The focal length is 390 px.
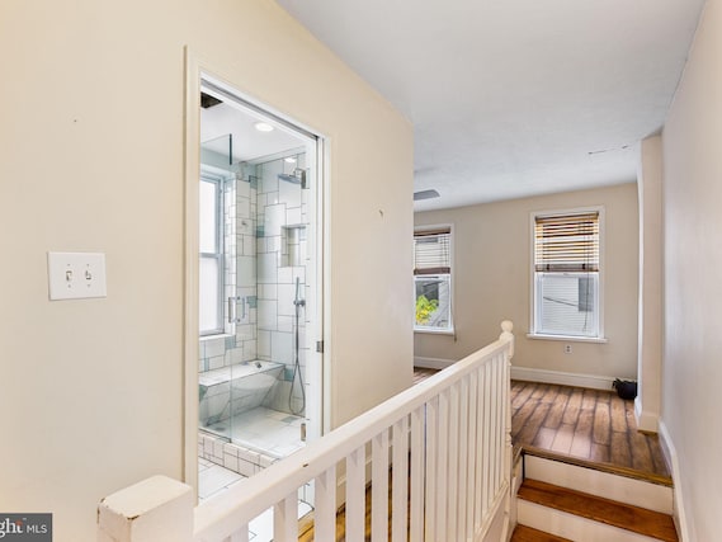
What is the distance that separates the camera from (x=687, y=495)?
1867mm

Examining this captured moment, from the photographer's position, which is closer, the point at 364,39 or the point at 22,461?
the point at 22,461

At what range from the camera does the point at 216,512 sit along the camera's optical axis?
1.85ft

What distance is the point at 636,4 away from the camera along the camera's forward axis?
4.98 ft

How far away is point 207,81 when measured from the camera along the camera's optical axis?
1.37 m

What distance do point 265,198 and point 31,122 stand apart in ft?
8.21

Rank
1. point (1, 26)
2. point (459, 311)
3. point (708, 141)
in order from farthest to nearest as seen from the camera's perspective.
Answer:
1. point (459, 311)
2. point (708, 141)
3. point (1, 26)

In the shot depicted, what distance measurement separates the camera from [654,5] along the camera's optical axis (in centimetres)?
152

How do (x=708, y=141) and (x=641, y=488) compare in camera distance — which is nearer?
(x=708, y=141)

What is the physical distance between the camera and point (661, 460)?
8.23ft

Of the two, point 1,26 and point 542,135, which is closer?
point 1,26

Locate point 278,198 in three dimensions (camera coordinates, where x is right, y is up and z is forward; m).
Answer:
(-0.71, 0.62, 3.37)

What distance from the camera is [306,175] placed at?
204 centimetres

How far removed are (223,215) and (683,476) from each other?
3.47 m

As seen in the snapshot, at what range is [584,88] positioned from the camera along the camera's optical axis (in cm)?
216

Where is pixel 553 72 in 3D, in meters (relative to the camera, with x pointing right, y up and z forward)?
(1.01, 1.03, 2.01)

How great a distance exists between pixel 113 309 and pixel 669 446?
3.08 metres

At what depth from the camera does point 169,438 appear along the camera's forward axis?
120 centimetres

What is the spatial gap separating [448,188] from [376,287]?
2.46 metres

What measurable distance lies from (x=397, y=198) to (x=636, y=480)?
2234mm

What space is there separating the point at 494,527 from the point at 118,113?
7.94 feet

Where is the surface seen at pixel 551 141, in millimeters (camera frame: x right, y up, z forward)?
(1450, 986, 2925)

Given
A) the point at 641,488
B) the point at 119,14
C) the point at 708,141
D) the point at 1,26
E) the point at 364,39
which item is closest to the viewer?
the point at 1,26
